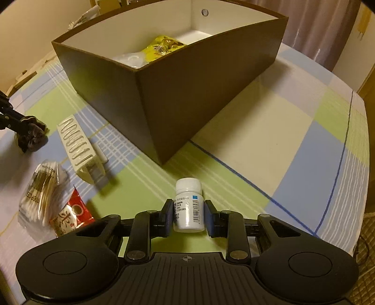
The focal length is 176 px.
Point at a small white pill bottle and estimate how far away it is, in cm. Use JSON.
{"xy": [189, 206], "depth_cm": 12.8}
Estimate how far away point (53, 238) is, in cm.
14.5
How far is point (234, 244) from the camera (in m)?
0.07
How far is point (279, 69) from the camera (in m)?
0.29
